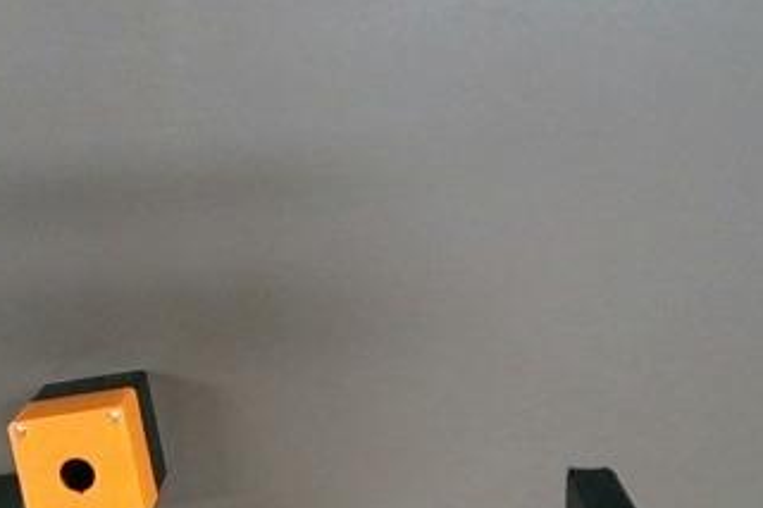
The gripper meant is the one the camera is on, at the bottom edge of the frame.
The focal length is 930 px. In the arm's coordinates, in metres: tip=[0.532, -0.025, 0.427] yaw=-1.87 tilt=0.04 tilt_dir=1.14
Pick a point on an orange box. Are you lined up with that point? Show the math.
Orange box: at (89, 454)
Spot straight below the gripper: (357, 167)
Error right in the picture ≈ -0.161 m
Error up in the picture ≈ -0.166 m
Picture right, in the arm's axes = (cos(yaw), sin(yaw)) = (cos(-1.87), sin(-1.87)) = (-0.295, -0.956)
Picture up, in the arm's axes = (-sin(yaw), cos(yaw)) = (0.956, -0.295)
Move = error right × picture right + error up × picture up = -0.161 × (-0.295, -0.956) + (-0.166) × (0.956, -0.295) = (-0.111, 0.203) m
Goal = tip + move = (0.532, -0.025) + (-0.111, 0.203) = (0.421, 0.178) m
Length of the move = √((-0.111)² + 0.203²) = 0.231 m
Lined up (within 0.02 m)? 0.231 ≥ 0.02, so no
